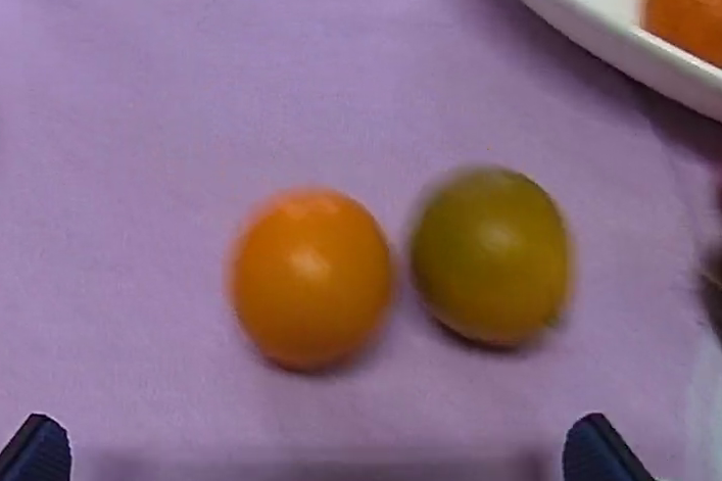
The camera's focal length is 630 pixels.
The width of the greenish citrus is 1.4 in.
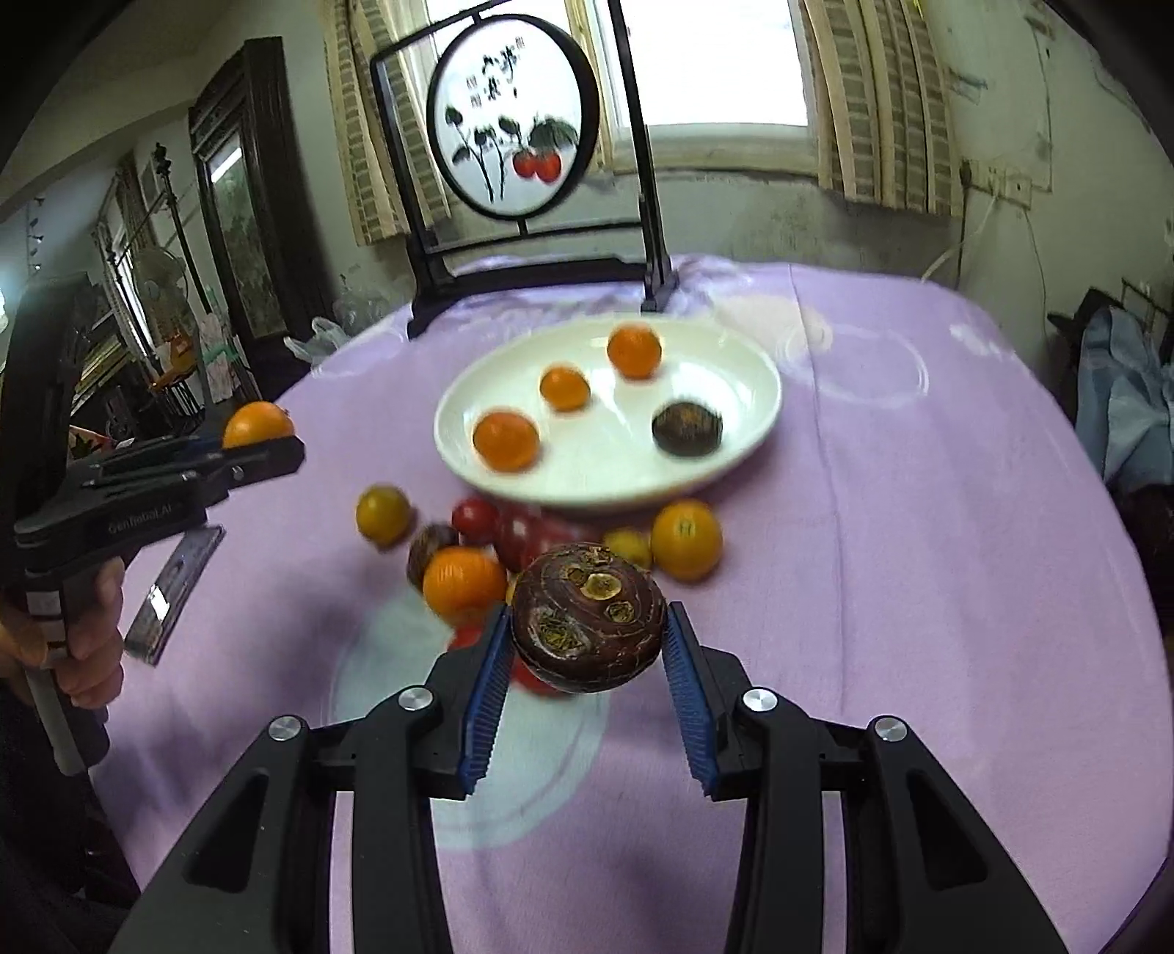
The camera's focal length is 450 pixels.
The width of the brown fruit is 1.5 in.
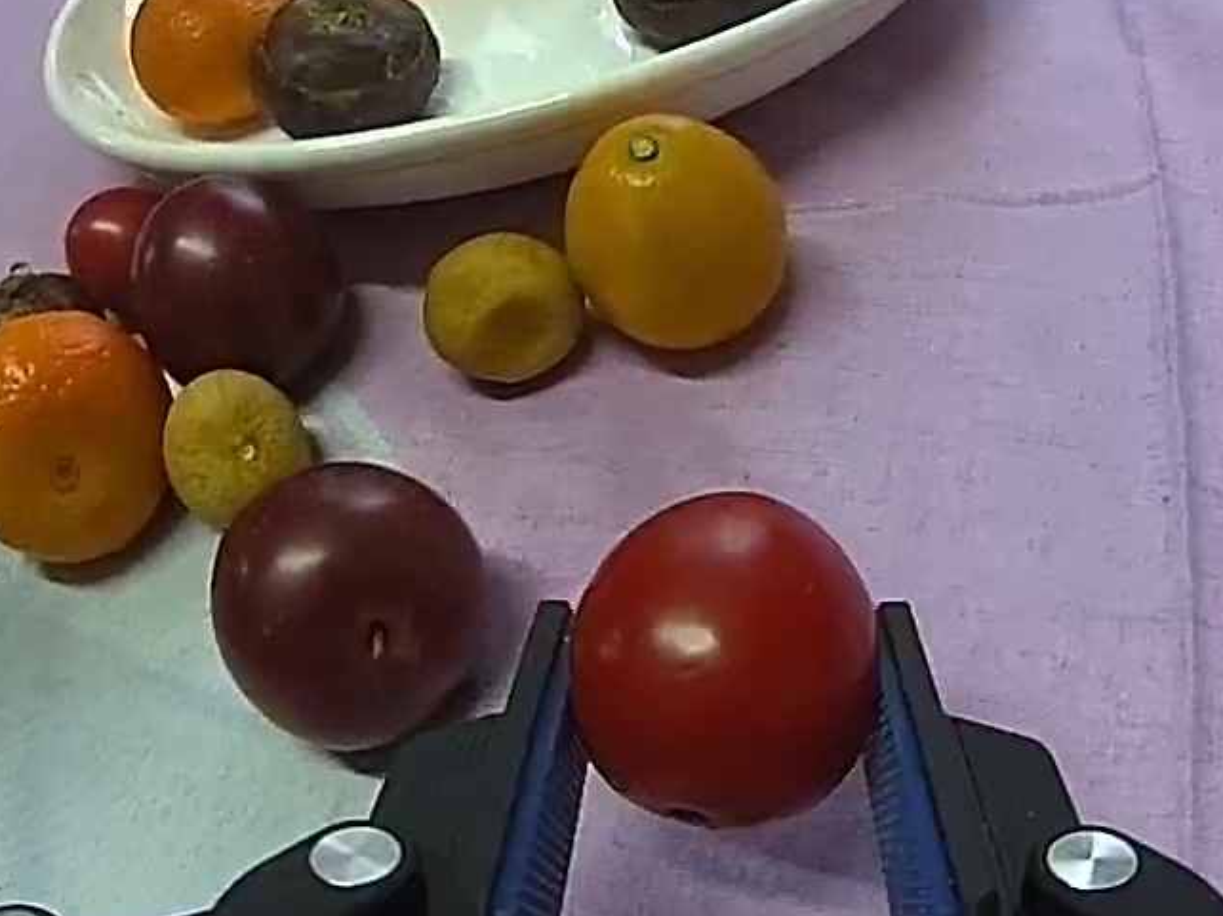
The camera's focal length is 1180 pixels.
The width of the yellow orange is 1.4 in.
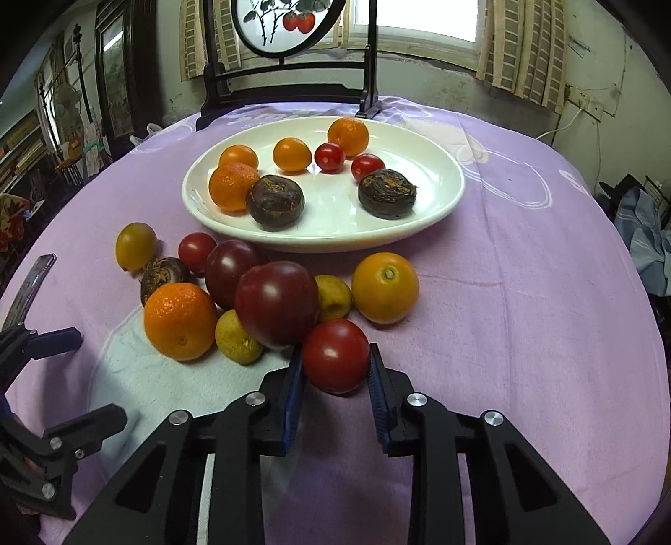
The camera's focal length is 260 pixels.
The width of the glossy red tomato is 1.1 in.
